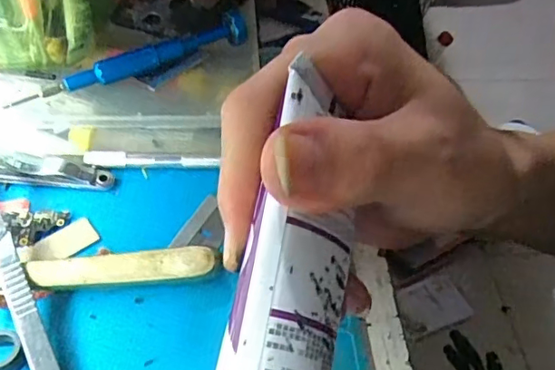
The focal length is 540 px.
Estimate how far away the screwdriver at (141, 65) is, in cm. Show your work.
Edges: (4, 105), (247, 23)
True size parallel to the image plane ≈ 12.0 cm
Apparent size = √((247 − 4)² + (105 − 23)²) = 256 px
Distance from the camera = focal length × true size / apparent size = 540 × 12.0 / 256 = 25.3 cm
